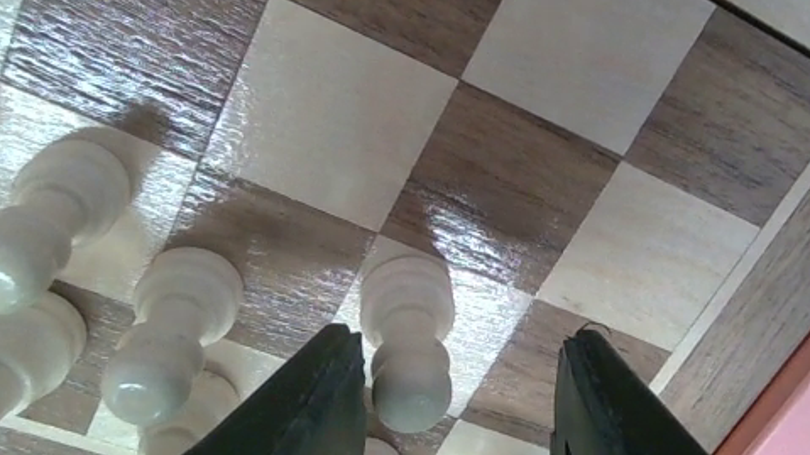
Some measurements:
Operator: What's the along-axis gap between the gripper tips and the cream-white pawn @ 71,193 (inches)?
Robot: 0.3 in in the pointing direction.
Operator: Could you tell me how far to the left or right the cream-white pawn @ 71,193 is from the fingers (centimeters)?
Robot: That's 5.6 cm left.
